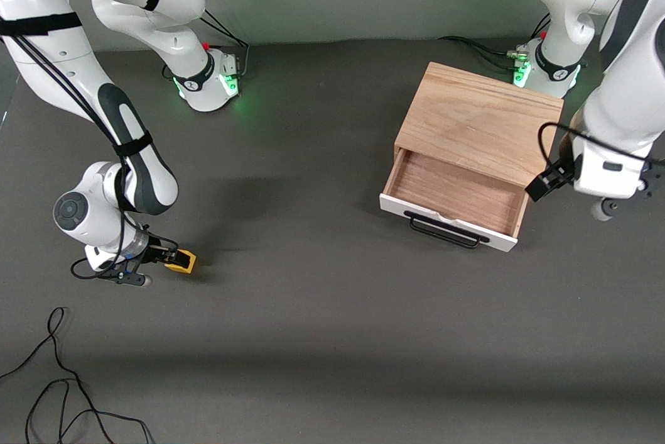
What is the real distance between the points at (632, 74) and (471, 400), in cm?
79.5
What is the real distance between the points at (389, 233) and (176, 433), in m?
0.703
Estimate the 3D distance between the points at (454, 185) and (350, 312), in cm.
40.8
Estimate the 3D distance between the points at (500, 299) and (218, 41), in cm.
119.5
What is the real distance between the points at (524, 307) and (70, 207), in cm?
99.6
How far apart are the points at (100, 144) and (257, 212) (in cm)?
55.1
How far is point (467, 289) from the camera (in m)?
1.043
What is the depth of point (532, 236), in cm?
108.3
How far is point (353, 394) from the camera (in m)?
0.971
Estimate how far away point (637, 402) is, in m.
0.934
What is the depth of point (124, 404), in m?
0.980
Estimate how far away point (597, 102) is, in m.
0.445
